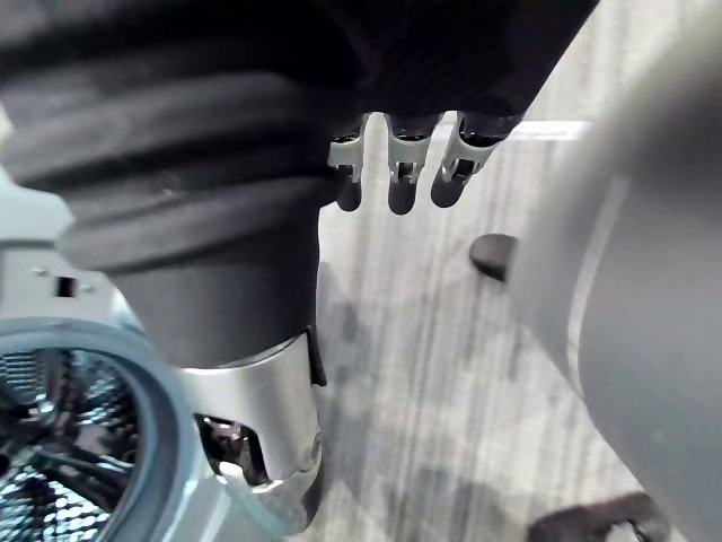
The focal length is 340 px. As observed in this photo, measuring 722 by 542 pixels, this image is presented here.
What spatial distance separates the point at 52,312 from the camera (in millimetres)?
254

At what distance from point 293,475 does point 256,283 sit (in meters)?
0.067

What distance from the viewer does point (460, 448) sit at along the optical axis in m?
0.530

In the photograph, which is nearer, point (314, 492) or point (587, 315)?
point (314, 492)

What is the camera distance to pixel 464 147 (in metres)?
0.125

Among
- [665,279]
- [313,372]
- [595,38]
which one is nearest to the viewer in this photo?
[313,372]

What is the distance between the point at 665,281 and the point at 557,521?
0.520 metres

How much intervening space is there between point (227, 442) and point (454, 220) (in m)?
0.535

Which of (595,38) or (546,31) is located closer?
(546,31)

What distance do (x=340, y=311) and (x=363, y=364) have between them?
103 millimetres

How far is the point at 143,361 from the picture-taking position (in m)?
0.330

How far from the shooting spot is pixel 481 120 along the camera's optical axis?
0.101 m

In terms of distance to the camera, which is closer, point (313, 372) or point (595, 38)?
point (313, 372)

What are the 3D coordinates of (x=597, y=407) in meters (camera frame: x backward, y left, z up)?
(-0.163, -0.118, -0.060)

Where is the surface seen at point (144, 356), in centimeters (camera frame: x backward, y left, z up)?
(-33.0, 20.0, -7.1)

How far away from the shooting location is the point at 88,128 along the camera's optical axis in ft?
0.142

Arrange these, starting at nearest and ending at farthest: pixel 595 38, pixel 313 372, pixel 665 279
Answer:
pixel 313 372 → pixel 665 279 → pixel 595 38

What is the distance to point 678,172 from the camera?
12.0cm

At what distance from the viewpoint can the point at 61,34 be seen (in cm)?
3.6

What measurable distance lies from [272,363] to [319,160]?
4.2cm

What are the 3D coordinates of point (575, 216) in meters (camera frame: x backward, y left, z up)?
(-0.176, -0.116, 0.035)

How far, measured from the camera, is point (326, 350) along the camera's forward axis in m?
0.626

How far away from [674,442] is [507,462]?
453 mm
